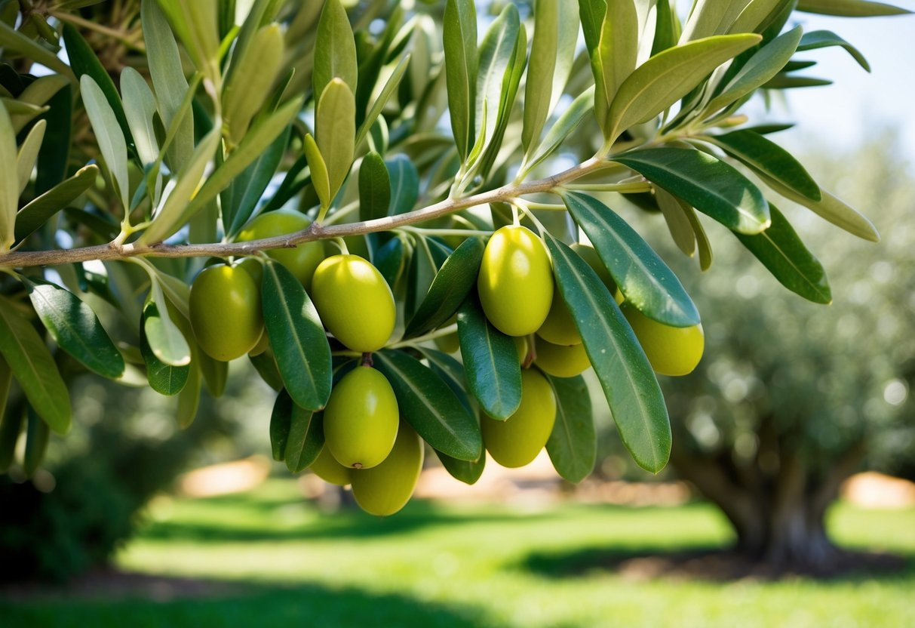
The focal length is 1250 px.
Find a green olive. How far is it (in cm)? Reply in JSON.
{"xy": [515, 281], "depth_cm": 28.5}
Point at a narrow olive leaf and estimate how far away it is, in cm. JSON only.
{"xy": [614, 359], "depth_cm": 27.6}
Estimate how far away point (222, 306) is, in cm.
29.5
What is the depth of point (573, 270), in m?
0.289
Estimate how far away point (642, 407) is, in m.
0.275
